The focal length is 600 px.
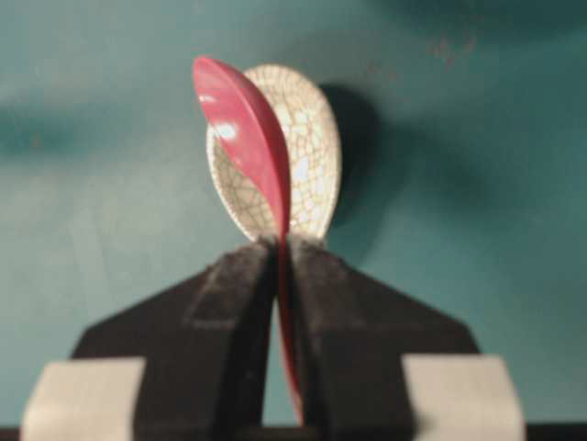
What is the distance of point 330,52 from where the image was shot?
284 millimetres

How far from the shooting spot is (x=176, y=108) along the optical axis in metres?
0.31

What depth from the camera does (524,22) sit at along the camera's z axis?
0.831 feet

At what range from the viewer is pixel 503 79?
0.837ft

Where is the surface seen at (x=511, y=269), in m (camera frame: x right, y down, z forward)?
(0.093, 0.017, 0.251)

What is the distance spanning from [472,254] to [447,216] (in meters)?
0.02

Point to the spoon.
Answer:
(249, 138)

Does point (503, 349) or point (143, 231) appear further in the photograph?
point (143, 231)

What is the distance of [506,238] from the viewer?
0.826 ft

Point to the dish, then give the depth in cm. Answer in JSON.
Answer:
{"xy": [316, 138], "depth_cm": 26.5}

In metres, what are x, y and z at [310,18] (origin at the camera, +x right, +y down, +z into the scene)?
(0.010, -0.102, 0.288)

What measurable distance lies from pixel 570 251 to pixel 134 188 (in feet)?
0.71

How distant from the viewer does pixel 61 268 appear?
13.20 inches

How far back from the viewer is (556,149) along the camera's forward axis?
24.6 cm

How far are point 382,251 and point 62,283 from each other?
18.3 centimetres

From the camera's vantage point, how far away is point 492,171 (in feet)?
0.84

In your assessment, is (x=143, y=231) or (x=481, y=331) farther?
(x=143, y=231)

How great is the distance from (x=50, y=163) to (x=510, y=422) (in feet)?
1.06
